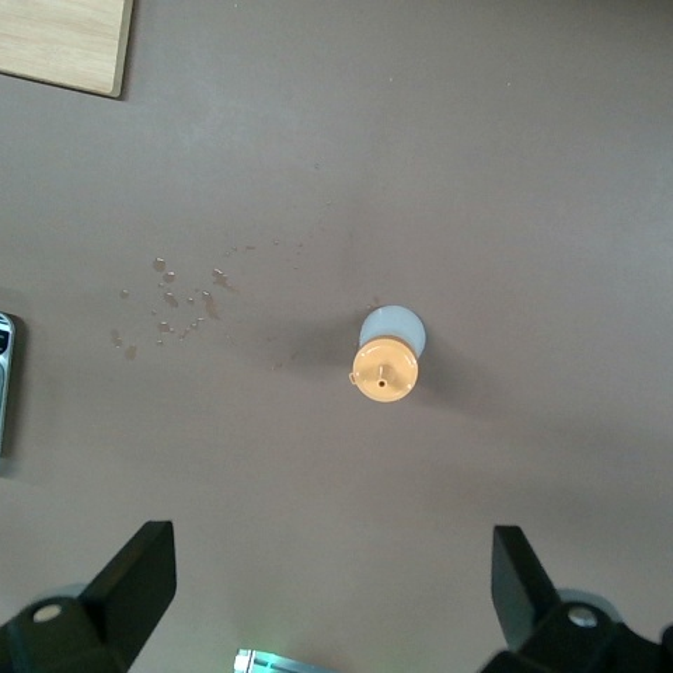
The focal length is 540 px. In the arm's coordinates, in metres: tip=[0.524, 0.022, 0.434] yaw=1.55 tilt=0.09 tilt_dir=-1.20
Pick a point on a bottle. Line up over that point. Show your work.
Bottle: pixel (387, 356)
Going straight down, the gripper lands at: (384, 362)
Error right in the picture ≈ 0.003 m
Error up in the picture ≈ 0.004 m
Picture right, in the arm's axes = (cos(yaw), sin(yaw)) = (cos(1.55), sin(1.55)) = (0.021, 1.000)
Picture up, in the arm's axes = (-sin(yaw), cos(yaw)) = (-1.000, 0.021)
Move = error right × picture right + error up × picture up = 0.003 × (0.021, 1.000) + 0.004 × (-1.000, 0.021) = (-0.004, 0.003) m
Goal = tip + move = (0.524, 0.022) + (-0.004, 0.003) = (0.520, 0.025) m
Length of the move = √((-0.004)² + 0.003²) = 0.005 m
Lined up before the move (within 0.02 m)? 0.005 < 0.02, so yes
